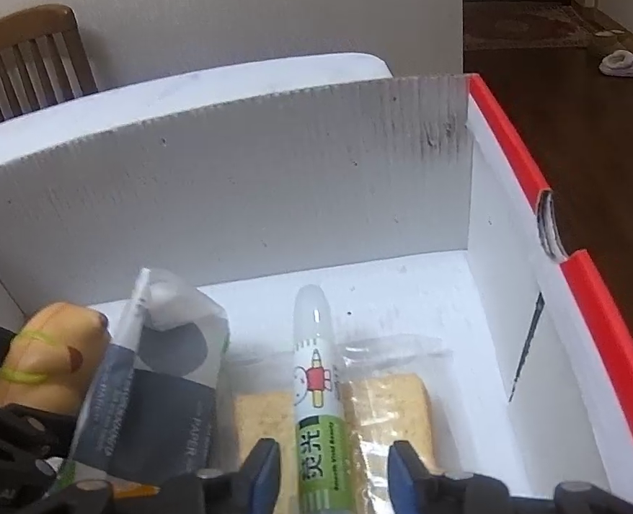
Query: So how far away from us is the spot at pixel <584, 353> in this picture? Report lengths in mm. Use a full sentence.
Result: The camera sees the spot at pixel <584, 353> at a depth of 133 mm.
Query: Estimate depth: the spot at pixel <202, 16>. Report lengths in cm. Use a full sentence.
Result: In camera coordinates, the spot at pixel <202, 16> has a depth of 114 cm.
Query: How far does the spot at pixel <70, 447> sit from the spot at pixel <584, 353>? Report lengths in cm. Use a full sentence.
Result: The vector from the spot at pixel <584, 353> to the spot at pixel <70, 447> has a length of 17 cm.
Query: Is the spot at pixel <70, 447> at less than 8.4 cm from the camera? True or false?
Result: false
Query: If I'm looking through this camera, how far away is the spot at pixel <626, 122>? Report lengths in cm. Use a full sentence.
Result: The camera is separated from the spot at pixel <626, 122> by 174 cm.
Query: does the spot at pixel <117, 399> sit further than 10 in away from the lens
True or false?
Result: false
